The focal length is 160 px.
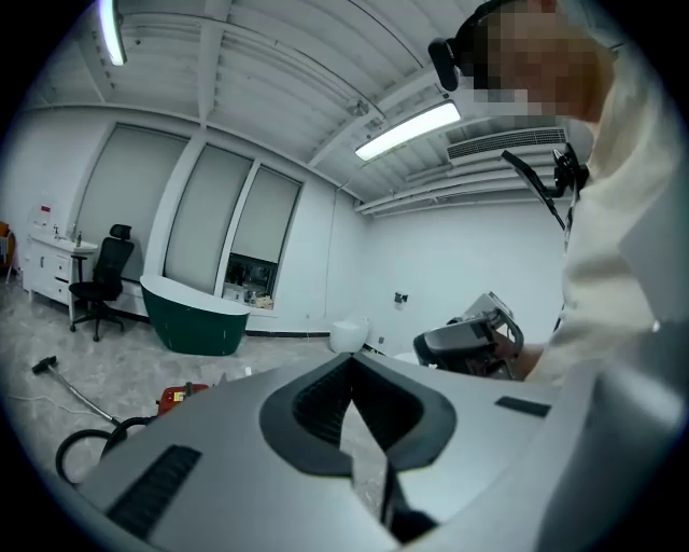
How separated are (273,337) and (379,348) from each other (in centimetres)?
166.6

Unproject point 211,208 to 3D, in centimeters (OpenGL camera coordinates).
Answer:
(-188.0, 91.9, -177.4)

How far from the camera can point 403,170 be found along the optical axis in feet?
6.99

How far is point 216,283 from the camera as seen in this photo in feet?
6.00

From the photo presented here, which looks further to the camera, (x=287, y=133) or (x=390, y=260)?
(x=390, y=260)

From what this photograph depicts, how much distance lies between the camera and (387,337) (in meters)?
2.42

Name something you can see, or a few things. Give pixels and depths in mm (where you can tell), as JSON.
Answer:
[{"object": "dark bathtub", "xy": [205, 318], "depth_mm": 1248}, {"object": "vacuum cleaner", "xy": [180, 397]}]

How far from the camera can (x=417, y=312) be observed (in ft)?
7.12

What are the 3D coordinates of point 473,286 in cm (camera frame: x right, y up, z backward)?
(150.3, -13.3, -168.4)

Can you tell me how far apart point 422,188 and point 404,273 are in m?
1.27

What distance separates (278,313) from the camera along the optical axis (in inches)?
93.10

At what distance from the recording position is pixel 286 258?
2.39 meters

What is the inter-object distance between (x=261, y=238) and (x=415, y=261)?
2.35 metres

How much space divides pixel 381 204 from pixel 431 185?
99.3 cm

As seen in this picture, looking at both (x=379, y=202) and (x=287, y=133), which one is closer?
(x=287, y=133)

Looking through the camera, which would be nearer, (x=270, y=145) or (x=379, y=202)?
(x=270, y=145)

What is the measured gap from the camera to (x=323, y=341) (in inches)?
105.47

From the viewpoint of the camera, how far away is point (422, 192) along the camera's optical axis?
2113mm
